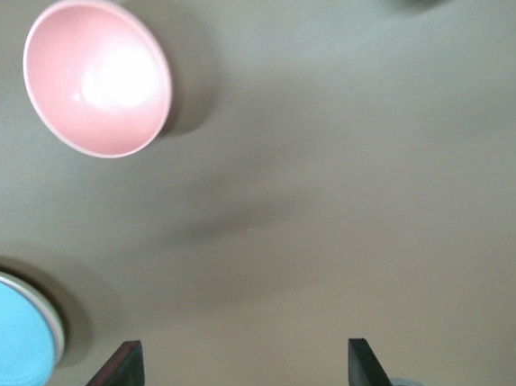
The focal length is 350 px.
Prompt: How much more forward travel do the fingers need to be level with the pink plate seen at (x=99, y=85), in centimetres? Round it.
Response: 22 cm

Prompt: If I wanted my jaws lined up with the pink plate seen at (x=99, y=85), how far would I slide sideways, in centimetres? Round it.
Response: left 17 cm

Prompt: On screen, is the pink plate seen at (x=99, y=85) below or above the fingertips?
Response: above

